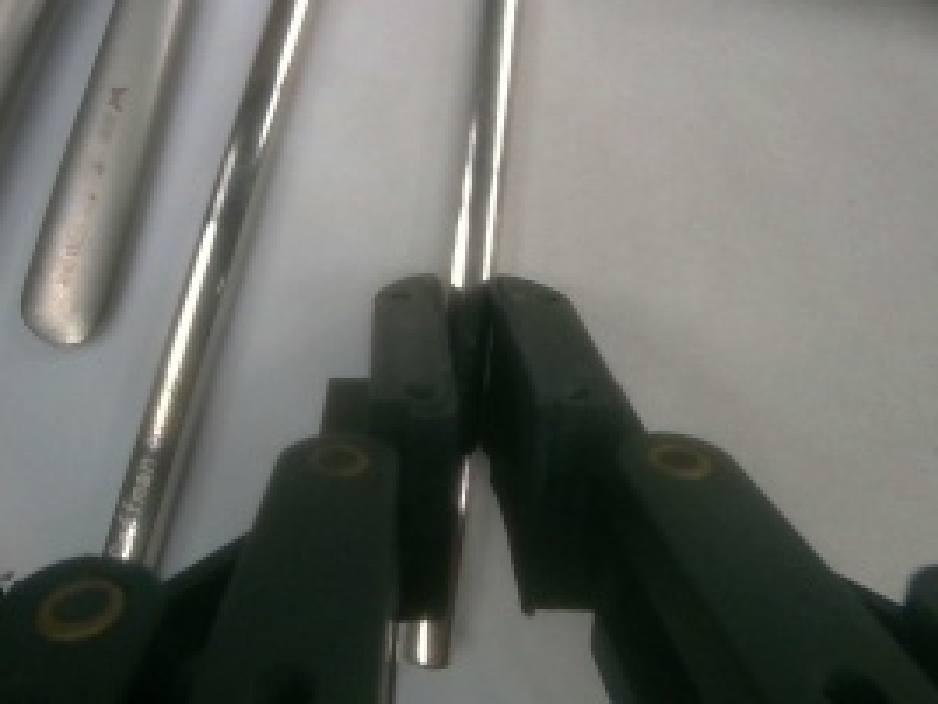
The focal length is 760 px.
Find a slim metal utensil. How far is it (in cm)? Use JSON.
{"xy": [113, 148], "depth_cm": 11.1}
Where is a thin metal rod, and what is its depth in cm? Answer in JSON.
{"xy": [148, 488], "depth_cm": 11.4}
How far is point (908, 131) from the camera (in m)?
0.108
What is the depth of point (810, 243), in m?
0.109
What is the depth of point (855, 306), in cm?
10.9
